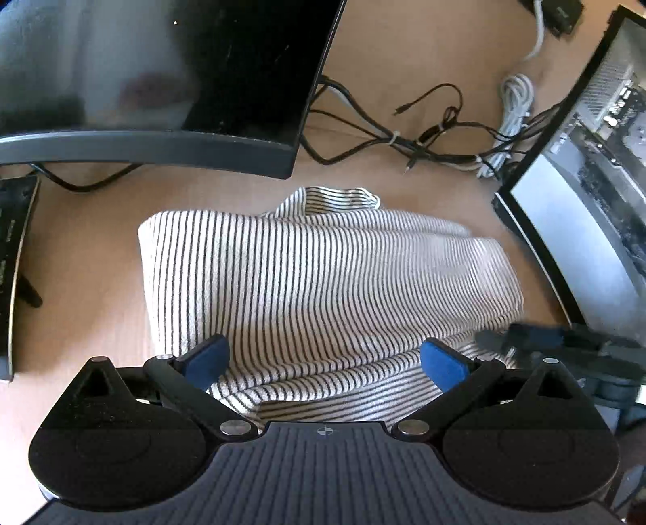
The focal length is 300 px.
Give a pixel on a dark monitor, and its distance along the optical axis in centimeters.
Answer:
(162, 81), 9.3 centimeters

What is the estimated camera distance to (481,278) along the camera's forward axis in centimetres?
21.6

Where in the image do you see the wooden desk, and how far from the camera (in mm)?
[93,250], 175 mm

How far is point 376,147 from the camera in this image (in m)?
0.358

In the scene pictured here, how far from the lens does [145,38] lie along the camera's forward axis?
3.05 inches

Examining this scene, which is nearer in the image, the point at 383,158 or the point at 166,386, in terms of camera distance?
the point at 166,386

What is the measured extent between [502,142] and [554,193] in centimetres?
12.2

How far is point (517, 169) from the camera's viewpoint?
363 mm

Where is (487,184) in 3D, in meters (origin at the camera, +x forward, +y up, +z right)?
(0.447, 0.138, 0.278)

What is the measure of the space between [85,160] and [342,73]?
28.0cm

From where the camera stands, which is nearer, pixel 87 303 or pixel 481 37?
pixel 87 303

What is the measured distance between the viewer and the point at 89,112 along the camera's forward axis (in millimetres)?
91

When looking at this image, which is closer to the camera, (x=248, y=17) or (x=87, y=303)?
(x=248, y=17)

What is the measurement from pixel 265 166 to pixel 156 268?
0.071m

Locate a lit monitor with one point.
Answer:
(586, 182)

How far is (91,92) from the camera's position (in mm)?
85

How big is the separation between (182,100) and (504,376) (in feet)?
0.518

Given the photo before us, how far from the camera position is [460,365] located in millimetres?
96

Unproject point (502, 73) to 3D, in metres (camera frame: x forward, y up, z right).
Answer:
(0.298, 0.264, 0.246)

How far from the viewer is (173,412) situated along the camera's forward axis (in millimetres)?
59
